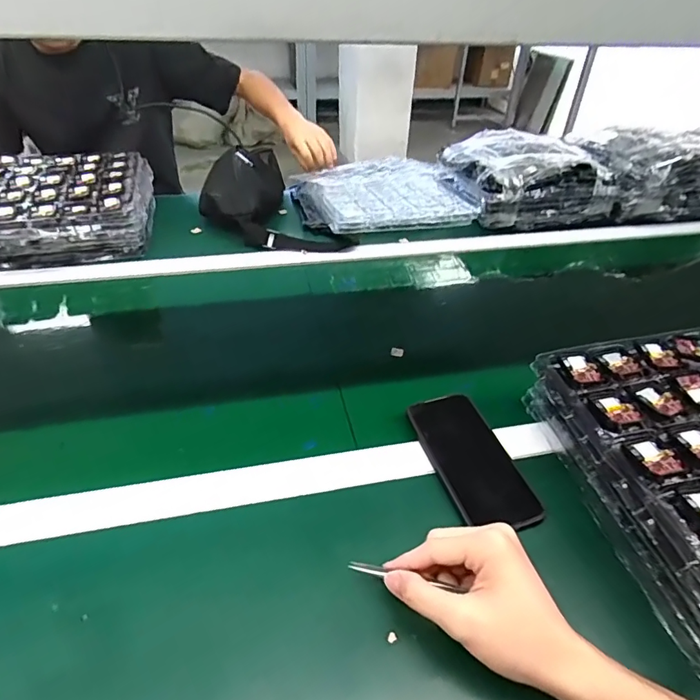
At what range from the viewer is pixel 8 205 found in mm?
725

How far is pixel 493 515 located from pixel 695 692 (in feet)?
0.59

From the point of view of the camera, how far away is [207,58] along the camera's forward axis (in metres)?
1.15

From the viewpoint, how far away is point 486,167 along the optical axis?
35.95 inches

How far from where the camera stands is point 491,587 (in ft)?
1.08

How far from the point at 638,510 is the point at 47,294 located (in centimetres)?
89.8

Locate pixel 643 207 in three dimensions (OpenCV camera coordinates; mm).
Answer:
(604, -294, 979)

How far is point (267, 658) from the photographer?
42.7 cm

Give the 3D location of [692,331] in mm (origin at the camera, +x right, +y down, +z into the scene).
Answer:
(385, -21, 535)

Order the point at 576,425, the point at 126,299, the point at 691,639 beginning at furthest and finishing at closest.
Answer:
the point at 126,299, the point at 576,425, the point at 691,639

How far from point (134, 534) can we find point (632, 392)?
0.49 meters

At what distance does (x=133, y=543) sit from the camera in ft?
1.39

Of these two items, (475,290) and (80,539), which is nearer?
(80,539)

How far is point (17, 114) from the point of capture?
109.2 centimetres

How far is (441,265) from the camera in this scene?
0.91 meters

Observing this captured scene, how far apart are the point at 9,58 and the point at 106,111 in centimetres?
19.8

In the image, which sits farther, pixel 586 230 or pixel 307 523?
pixel 586 230

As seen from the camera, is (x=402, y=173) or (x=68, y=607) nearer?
(x=68, y=607)

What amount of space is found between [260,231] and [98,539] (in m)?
0.56

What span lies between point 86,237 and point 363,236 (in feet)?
1.48

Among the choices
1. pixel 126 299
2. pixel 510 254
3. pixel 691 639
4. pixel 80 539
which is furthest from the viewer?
pixel 510 254

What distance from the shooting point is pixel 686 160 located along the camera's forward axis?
95.7cm

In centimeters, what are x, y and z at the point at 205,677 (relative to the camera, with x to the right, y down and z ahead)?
(-12.3, 27.9, 40.8)
